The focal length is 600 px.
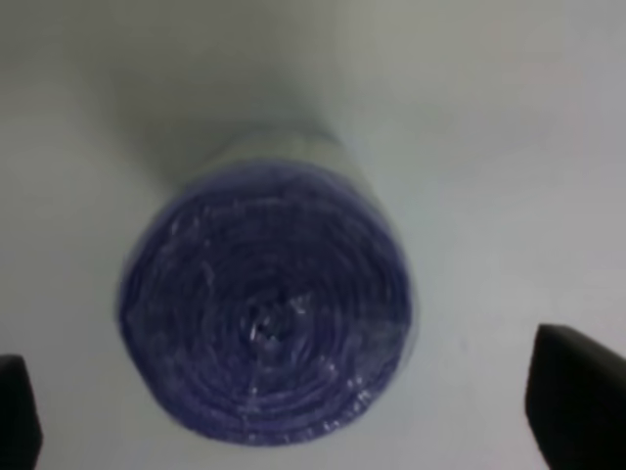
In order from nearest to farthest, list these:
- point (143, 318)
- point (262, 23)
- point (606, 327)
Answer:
1. point (143, 318)
2. point (262, 23)
3. point (606, 327)

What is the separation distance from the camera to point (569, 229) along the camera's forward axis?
0.246 metres

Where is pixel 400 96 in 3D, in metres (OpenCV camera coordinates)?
(0.031, -0.058, 0.231)

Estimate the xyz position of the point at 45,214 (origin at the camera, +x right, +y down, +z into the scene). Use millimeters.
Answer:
(-109, -13, 241)

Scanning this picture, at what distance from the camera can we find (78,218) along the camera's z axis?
0.792 feet

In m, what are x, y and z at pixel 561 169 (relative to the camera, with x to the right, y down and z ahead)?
(0.096, -0.031, 0.239)

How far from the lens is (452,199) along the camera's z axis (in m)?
0.242

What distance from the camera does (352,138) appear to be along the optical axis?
0.769 ft

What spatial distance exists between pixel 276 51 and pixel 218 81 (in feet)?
0.081

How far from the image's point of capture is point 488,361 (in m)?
0.261

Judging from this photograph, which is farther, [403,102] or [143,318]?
[403,102]

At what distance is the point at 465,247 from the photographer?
247mm

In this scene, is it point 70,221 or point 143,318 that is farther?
point 70,221

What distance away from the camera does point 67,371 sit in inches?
10.22

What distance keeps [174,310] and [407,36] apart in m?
0.149

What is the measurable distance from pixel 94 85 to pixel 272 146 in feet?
0.230

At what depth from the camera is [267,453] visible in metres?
0.272

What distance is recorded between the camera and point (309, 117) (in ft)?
0.762

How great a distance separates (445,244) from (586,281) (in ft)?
0.201

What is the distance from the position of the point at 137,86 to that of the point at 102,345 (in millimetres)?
108

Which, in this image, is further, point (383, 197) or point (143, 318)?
point (383, 197)

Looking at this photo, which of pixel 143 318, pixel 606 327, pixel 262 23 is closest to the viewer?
pixel 143 318
